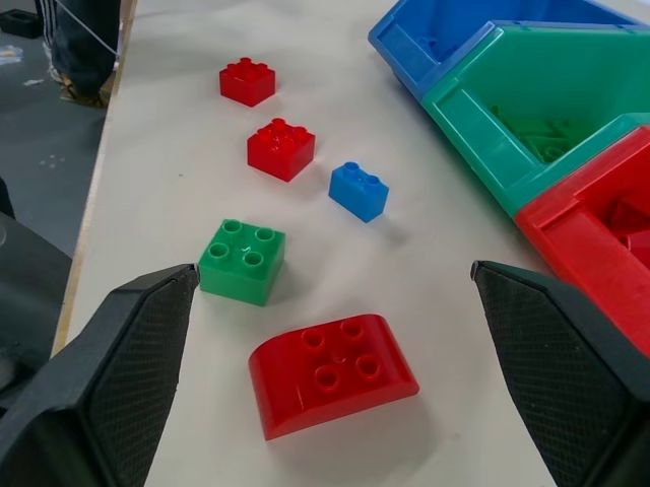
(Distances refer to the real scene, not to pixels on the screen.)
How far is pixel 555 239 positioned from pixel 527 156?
0.050 meters

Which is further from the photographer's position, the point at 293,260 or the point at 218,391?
the point at 293,260

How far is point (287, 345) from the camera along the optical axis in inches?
5.90

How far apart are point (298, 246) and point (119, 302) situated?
5.66 inches

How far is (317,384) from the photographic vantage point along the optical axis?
0.138 m

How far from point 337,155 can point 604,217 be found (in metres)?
0.156

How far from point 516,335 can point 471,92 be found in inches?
8.34

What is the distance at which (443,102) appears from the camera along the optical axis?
265 millimetres

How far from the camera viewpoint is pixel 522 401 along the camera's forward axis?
0.081 meters

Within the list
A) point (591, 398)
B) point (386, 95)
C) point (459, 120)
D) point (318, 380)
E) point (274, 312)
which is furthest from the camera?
point (386, 95)

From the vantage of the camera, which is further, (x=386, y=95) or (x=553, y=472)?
(x=386, y=95)

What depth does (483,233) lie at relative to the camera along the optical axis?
0.229 meters

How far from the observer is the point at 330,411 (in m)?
0.141

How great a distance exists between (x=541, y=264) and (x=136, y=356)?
213 mm

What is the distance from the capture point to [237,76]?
0.294 m

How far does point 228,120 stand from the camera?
0.287 meters

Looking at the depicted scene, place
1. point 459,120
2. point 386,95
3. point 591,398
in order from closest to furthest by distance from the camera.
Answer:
point 591,398
point 459,120
point 386,95

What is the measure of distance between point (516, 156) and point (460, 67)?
0.271ft

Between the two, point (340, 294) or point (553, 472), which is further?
point (340, 294)

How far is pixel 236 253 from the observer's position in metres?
0.179

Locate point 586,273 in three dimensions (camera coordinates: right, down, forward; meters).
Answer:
(0.118, 0.014, 0.175)

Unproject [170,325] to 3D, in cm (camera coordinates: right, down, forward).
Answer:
(-3.1, 1.7, 8.3)

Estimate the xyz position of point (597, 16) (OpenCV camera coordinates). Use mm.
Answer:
(219, -178, 312)
